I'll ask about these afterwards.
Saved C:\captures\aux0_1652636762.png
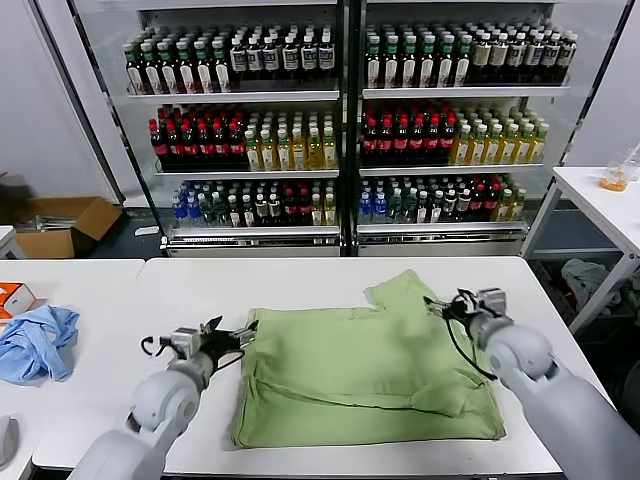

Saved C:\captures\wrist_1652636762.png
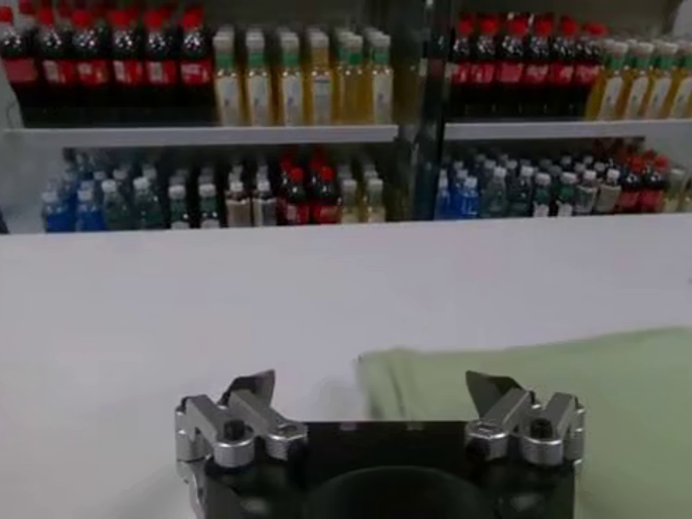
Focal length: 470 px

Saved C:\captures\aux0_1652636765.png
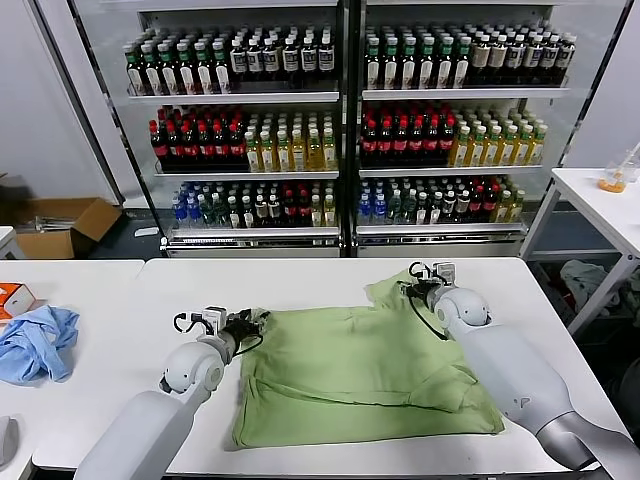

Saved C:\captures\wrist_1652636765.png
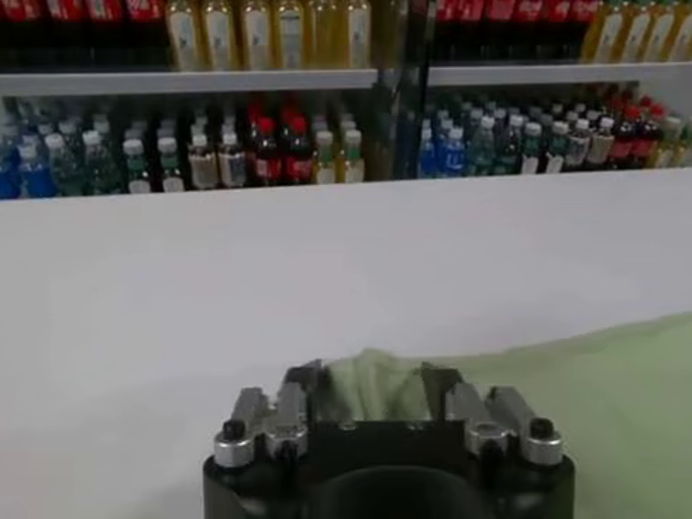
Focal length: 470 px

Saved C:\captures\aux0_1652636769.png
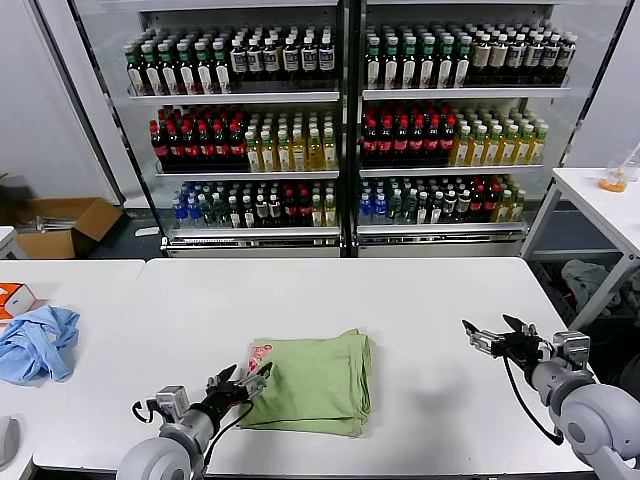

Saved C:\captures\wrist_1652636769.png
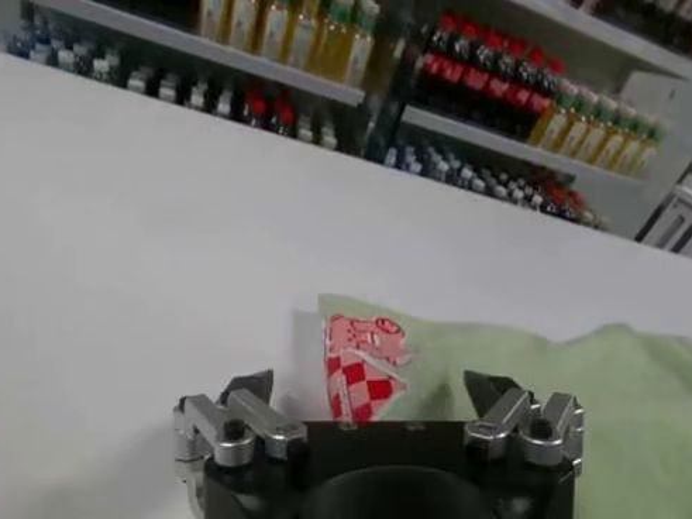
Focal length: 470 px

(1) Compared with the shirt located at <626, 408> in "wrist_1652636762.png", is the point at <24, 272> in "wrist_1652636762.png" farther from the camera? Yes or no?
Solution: yes
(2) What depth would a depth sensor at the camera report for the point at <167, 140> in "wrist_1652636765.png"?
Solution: 105.9 centimetres
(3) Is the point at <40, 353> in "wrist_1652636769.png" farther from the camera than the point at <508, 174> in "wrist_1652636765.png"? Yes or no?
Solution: no
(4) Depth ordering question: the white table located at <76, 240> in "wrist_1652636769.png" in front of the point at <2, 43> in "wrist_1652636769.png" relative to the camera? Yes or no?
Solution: yes
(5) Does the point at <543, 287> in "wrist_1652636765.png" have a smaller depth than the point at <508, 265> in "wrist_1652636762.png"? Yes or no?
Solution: yes
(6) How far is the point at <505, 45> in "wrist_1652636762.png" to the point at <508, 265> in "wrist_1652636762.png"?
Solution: 93.1 centimetres
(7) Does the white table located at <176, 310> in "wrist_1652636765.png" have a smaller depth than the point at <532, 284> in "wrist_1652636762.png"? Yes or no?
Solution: yes
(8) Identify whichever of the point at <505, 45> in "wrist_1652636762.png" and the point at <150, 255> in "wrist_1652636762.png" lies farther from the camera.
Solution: the point at <505, 45> in "wrist_1652636762.png"
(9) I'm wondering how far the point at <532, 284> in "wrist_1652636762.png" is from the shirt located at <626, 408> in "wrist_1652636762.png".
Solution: 13.7 centimetres
